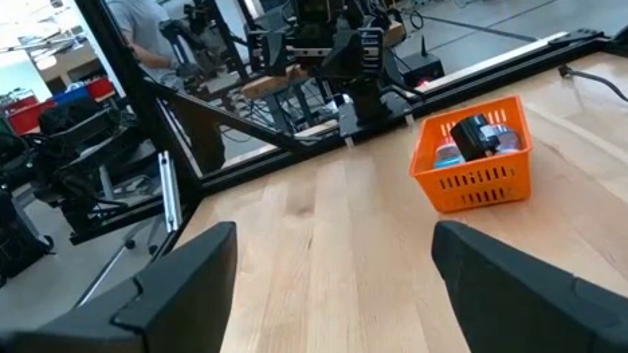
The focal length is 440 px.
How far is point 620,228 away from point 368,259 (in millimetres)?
209

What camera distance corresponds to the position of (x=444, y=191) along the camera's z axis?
0.432m

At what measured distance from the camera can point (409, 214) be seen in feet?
1.563

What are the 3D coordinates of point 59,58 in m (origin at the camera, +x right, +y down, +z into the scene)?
(-2.684, -1.246, 4.461)

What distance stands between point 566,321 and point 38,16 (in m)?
5.363

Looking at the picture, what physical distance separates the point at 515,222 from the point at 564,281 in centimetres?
35.1

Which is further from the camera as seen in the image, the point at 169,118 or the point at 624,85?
the point at 169,118

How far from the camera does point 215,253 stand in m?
0.086

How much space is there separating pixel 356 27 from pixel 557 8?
4.268 meters

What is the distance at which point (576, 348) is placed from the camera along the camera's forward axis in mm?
63

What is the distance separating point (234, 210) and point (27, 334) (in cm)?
66.7

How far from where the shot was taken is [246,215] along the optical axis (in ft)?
2.135

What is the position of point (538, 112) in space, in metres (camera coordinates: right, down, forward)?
(0.295, -0.085, 0.576)

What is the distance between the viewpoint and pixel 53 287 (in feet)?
9.056

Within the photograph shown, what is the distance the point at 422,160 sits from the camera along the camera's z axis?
1.570ft

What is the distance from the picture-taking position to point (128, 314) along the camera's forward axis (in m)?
0.062

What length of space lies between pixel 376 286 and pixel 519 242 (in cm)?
12.7

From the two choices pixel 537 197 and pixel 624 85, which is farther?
pixel 624 85

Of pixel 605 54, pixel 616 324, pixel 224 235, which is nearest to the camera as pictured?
pixel 616 324

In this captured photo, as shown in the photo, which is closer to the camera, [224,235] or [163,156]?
[224,235]

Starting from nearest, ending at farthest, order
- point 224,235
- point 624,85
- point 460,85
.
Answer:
point 224,235 < point 624,85 < point 460,85

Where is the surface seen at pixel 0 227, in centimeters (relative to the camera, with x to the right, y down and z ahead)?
(-228.5, 37.1, 309.7)

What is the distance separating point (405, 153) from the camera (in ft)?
2.052
